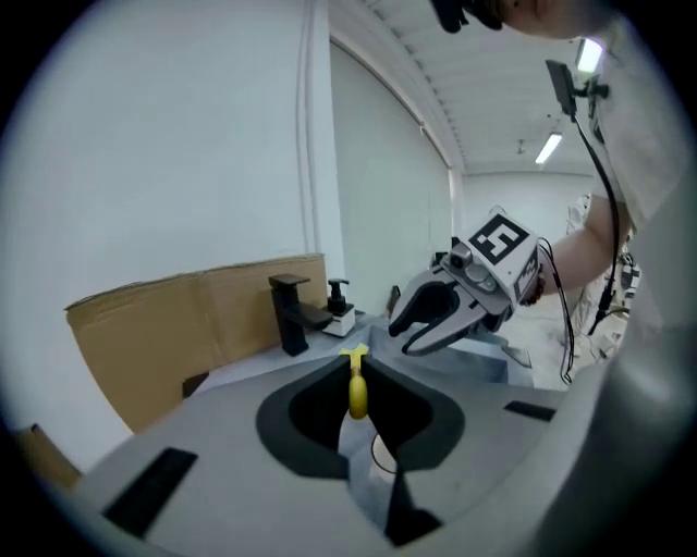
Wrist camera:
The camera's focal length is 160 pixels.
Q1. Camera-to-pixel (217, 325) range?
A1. Pixel (217, 325) sits 10.8 inches from the camera.

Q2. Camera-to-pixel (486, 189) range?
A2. Pixel (486, 189) sits 120.2 inches from the camera.

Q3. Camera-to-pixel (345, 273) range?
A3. Pixel (345, 273) sits 36.0 inches from the camera.

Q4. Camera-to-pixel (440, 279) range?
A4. Pixel (440, 279) sits 8.0 inches from the camera.

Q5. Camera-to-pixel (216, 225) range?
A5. Pixel (216, 225) sits 11.4 inches from the camera.

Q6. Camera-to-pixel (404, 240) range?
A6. Pixel (404, 240) sits 56.8 inches from the camera.

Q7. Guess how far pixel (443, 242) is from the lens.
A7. In camera coordinates, pixel (443, 242) has a depth of 105.0 inches.

